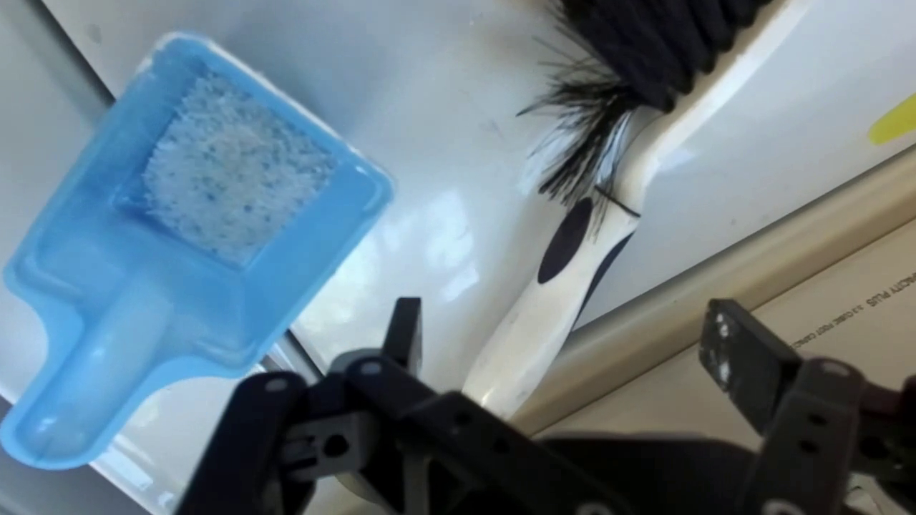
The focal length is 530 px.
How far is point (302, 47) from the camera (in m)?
0.155
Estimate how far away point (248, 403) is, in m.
0.102
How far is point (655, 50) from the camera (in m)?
0.158
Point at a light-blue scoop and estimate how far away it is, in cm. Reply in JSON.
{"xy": [215, 206], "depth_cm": 16.3}
